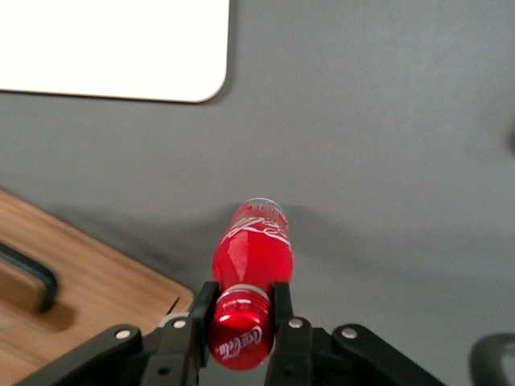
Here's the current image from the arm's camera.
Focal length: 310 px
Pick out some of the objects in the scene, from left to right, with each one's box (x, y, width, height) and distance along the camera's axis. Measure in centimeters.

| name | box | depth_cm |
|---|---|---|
| white board | [0, 0, 229, 102] | 32.7 |
| wooden drawer | [0, 191, 193, 194] | 30.2 |

